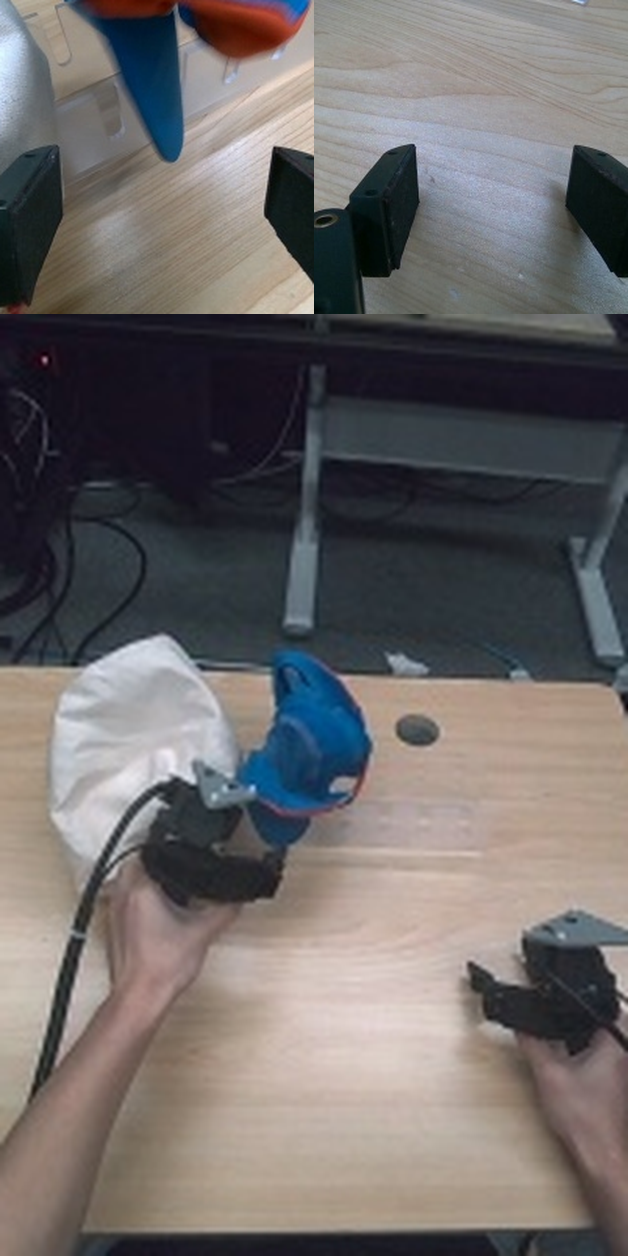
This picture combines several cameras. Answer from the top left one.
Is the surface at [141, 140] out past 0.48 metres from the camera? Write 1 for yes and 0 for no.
0
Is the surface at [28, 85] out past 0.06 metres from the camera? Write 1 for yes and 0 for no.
1
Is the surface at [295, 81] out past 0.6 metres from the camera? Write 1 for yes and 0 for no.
0
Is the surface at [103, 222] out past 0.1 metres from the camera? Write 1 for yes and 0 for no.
1
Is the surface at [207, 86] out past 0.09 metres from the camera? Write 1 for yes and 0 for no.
1
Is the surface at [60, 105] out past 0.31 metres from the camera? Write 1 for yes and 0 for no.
0
